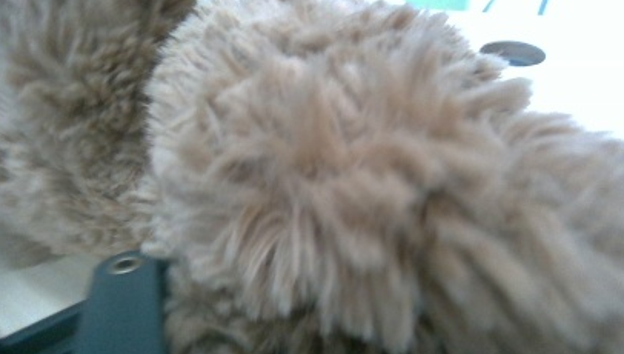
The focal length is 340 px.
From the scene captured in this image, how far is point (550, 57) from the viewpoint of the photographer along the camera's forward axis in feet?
0.826

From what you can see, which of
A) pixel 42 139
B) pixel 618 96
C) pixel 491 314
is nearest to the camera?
pixel 491 314

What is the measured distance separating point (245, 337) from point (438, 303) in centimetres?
3.8

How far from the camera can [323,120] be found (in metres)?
0.066

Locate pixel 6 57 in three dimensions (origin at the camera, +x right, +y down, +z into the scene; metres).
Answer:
(-0.097, -0.038, 0.105)

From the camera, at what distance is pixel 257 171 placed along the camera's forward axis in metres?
0.069

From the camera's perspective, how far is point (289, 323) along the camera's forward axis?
63 mm

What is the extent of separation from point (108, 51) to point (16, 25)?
0.031 metres

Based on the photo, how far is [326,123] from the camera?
66 mm

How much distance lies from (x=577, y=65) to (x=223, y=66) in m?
0.269

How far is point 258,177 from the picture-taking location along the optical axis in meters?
0.069

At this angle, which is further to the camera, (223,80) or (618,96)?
(618,96)

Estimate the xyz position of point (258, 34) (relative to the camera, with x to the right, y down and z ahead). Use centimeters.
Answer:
(-1.3, -3.5, 8.2)

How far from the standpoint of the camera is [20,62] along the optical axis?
0.344 ft

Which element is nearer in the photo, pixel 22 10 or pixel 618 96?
pixel 22 10

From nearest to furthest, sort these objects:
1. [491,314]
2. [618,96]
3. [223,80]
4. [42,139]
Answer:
[491,314], [223,80], [42,139], [618,96]

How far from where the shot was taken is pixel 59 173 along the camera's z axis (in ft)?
0.375

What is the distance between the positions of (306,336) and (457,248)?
1.25 inches

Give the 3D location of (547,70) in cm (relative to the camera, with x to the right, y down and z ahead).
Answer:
(16.9, -7.7, 24.0)

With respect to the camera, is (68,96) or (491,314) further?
(68,96)

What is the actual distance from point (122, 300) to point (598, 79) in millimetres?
292

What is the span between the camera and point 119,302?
2.58 inches
